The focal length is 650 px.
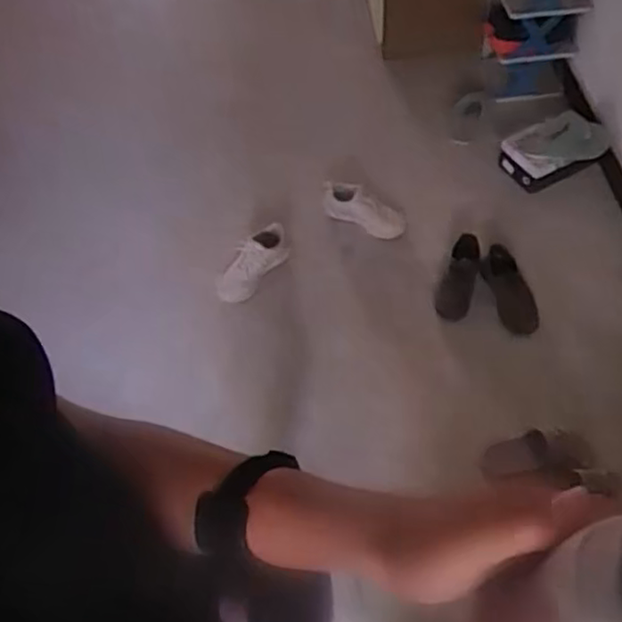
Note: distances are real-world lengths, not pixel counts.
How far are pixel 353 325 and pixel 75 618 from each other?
4.997 ft

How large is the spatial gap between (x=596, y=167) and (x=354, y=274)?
0.86m

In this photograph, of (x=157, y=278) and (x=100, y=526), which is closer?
(x=100, y=526)

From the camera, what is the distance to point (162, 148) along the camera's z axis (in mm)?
2080

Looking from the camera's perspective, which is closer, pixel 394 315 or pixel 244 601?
pixel 244 601

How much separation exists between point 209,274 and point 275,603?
1578mm

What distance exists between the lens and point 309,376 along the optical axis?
1812 mm

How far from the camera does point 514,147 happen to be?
84.11 inches

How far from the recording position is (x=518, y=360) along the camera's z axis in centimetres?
175.8

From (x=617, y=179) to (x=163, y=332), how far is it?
145.8 centimetres

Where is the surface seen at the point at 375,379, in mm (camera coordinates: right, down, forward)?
(179, 189, 1806)

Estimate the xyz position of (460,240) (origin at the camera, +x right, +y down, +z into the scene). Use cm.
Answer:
(44.5, -21.1, 194.1)

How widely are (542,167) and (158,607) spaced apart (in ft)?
6.63

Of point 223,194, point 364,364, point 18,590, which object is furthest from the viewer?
point 223,194

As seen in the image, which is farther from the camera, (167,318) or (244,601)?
(167,318)

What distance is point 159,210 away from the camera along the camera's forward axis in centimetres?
198.9

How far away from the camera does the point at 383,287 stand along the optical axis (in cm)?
192.2

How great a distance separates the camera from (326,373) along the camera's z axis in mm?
1814

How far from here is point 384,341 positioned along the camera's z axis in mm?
1845

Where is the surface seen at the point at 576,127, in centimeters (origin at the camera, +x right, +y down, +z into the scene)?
(88.0, -60.6, 215.4)

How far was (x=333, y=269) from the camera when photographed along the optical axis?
6.372 ft

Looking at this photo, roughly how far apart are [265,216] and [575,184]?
1000 millimetres

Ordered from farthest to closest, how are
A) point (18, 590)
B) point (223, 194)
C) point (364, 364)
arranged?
point (223, 194)
point (364, 364)
point (18, 590)
